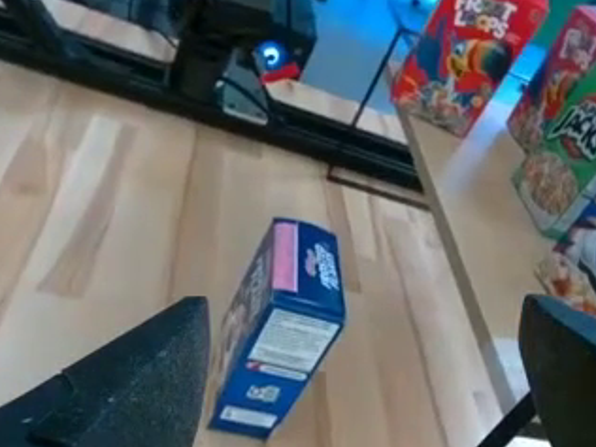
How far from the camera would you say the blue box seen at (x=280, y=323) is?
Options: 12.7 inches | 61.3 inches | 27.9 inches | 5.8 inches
12.7 inches
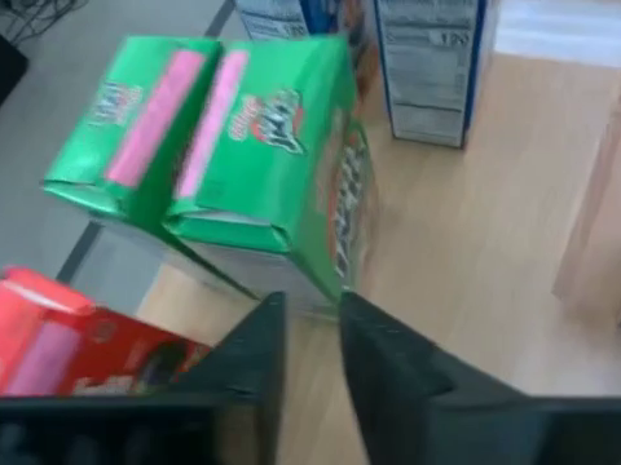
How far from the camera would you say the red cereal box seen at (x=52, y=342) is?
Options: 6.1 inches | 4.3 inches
4.3 inches
